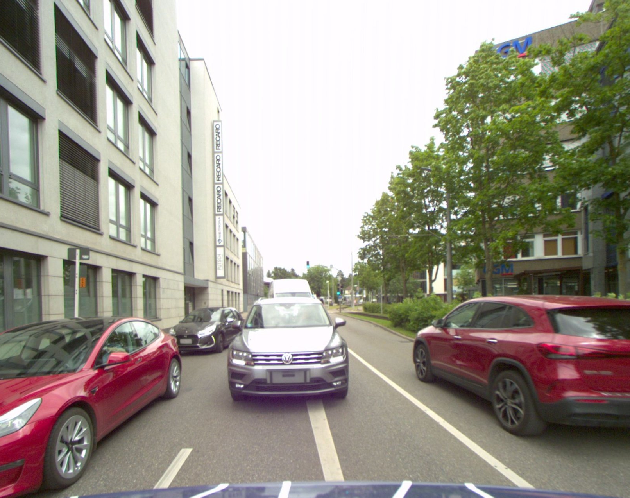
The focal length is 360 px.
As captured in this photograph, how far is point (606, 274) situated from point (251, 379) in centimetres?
2314

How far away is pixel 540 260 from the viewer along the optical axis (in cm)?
2848

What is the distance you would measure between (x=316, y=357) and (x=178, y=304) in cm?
1610

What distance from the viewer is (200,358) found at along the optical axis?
10453 mm

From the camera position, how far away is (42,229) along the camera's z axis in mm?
8607

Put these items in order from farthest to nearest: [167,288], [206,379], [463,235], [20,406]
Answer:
[463,235], [167,288], [206,379], [20,406]

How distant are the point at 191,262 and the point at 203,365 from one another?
1934 centimetres

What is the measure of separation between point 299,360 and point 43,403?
2.87 m

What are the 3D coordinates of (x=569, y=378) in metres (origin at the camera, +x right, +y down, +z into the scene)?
(2.27, 1.18, 3.25)

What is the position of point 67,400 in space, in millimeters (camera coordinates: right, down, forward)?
(-2289, 1384, 2935)

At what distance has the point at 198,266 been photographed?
27.3 meters

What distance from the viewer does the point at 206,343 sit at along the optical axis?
405 inches

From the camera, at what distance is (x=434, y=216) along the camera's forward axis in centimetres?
2719

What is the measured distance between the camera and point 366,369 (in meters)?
8.42

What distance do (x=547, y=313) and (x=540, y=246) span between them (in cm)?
2876

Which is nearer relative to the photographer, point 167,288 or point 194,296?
point 167,288

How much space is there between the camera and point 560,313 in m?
3.77

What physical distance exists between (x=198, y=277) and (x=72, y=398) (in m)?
25.2

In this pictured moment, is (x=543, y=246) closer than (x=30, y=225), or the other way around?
(x=30, y=225)

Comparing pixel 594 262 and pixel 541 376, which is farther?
pixel 594 262

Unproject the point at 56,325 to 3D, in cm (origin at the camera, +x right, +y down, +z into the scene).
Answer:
(-683, 197, 866)

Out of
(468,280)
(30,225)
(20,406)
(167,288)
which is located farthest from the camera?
(468,280)

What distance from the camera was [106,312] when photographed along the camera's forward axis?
11.2m
